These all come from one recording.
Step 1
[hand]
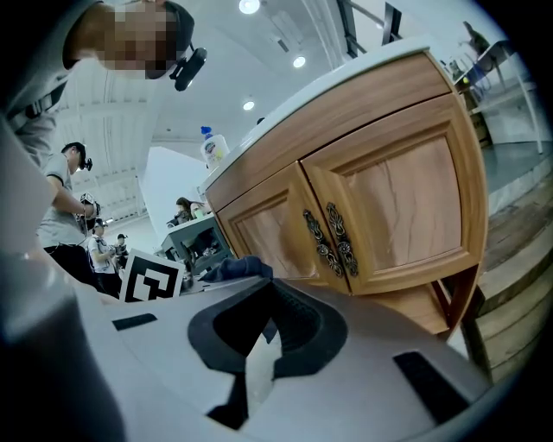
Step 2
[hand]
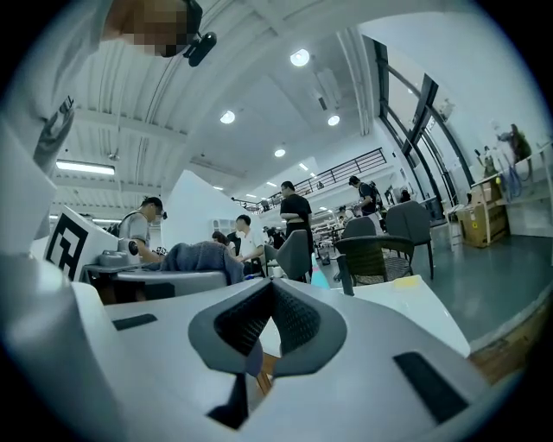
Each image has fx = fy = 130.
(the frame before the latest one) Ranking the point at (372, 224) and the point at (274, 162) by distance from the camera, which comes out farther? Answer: the point at (274, 162)
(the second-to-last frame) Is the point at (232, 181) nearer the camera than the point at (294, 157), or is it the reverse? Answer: the point at (294, 157)
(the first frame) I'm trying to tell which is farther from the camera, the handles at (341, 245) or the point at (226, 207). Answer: the point at (226, 207)
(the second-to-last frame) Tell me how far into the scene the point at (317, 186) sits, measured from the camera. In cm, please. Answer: 19.8 cm
